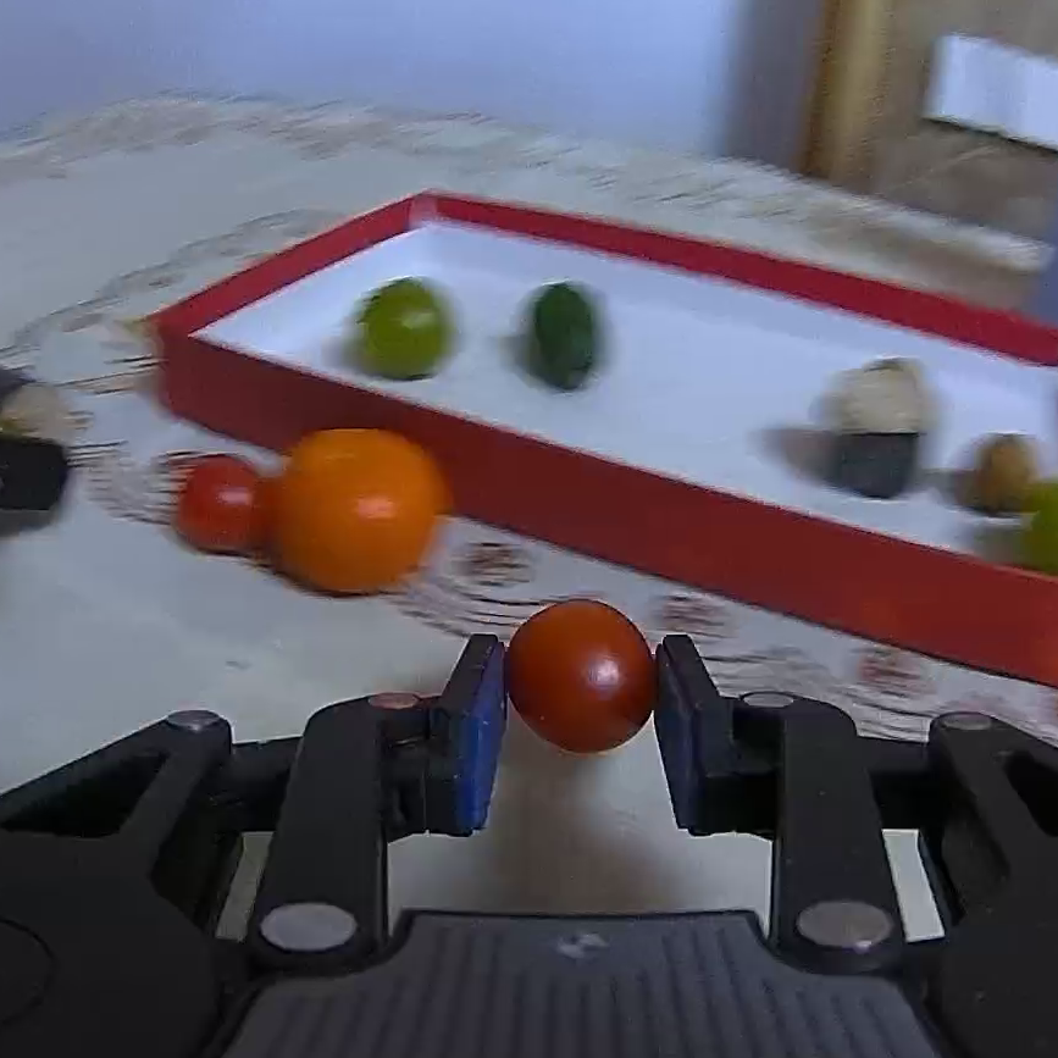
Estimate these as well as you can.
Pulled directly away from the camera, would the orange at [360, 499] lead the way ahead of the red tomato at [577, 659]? yes
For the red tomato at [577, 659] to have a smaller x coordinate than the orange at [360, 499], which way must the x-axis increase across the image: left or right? left
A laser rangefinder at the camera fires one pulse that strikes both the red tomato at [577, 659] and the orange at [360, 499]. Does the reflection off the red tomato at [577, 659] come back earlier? yes
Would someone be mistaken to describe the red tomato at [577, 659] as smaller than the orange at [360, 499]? no
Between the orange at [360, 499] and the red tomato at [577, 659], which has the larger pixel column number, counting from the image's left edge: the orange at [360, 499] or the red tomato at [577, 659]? the red tomato
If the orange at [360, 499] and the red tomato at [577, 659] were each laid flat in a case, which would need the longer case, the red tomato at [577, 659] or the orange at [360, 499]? the orange
